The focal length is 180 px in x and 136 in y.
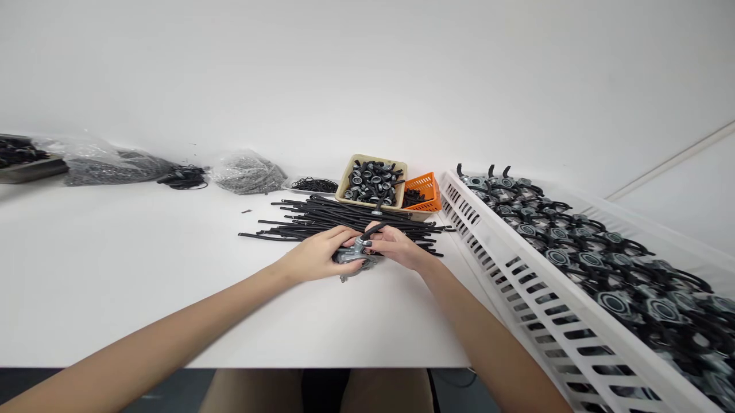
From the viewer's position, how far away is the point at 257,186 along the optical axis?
0.45 meters

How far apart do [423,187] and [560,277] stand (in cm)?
36.5

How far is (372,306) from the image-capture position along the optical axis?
26.3cm

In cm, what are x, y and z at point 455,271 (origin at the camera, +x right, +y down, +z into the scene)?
(16.6, 17.2, 35.8)

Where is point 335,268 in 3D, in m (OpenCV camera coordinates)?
(-0.049, 0.115, 0.249)

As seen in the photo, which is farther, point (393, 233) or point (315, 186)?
point (315, 186)

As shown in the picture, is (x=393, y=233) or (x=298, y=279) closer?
(x=298, y=279)

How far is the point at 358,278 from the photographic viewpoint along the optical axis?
0.982ft

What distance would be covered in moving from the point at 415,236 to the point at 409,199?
0.14m

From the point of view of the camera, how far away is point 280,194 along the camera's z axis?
1.575 feet

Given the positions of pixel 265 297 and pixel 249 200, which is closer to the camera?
pixel 265 297

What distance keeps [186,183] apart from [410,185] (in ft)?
1.88

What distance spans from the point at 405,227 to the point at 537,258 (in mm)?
211

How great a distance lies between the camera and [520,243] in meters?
0.26

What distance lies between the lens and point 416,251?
268 millimetres

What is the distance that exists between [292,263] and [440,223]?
377 millimetres

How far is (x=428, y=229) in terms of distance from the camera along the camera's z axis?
405 millimetres

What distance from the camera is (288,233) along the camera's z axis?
1.133 feet

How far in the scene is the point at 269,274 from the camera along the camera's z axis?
0.24 metres

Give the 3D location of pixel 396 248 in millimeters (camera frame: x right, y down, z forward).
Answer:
(35, 80, 256)

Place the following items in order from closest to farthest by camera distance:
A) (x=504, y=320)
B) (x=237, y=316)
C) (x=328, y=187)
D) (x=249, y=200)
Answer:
(x=237, y=316) < (x=504, y=320) < (x=249, y=200) < (x=328, y=187)

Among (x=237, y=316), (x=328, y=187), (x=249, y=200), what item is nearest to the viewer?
(x=237, y=316)

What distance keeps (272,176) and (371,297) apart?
1.415 ft
